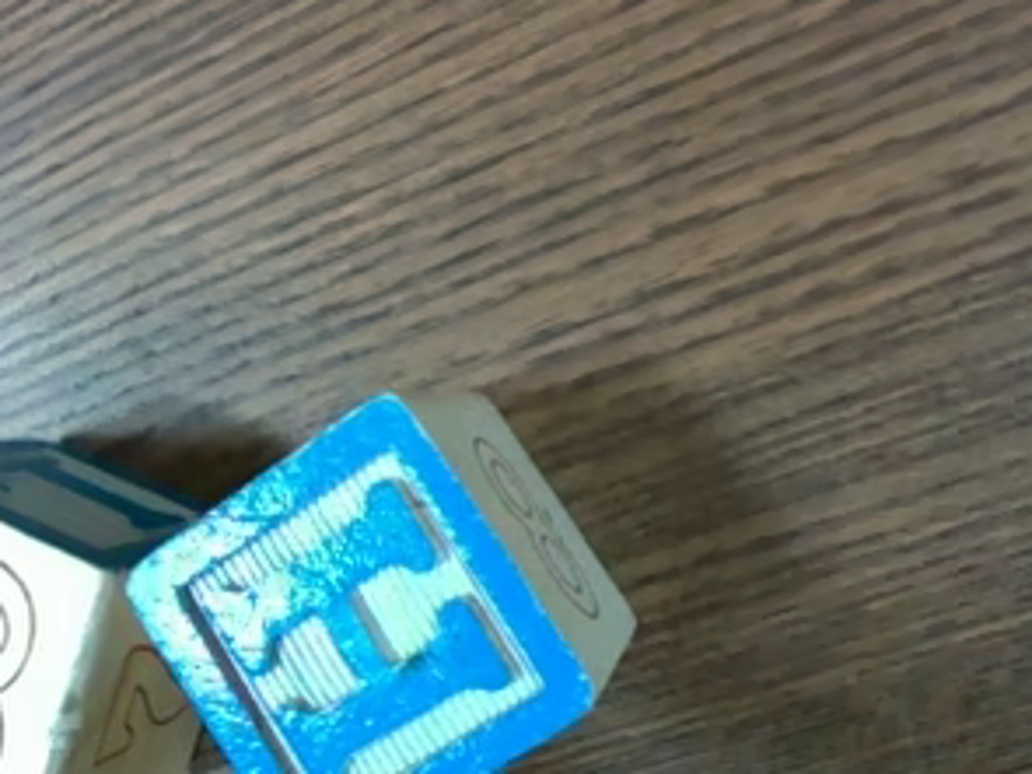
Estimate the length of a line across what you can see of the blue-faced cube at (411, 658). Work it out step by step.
True size ≈ 2.9 cm
Opposite edges: (283, 462), (486, 773)
Size in the image = √((486 − 283)² + (773 − 462)²) = 371 px
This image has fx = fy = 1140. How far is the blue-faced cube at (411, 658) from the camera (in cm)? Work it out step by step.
Distance from the camera = focal length × true size / size in the image = 1140 × 2.9 / 371 = 8.9 cm
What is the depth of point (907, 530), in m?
0.109
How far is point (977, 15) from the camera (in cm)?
10.5
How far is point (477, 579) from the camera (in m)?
0.088
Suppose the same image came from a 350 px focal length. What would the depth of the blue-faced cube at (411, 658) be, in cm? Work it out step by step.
Distance from the camera = focal length × true size / size in the image = 350 × 2.9 / 371 = 2.7 cm
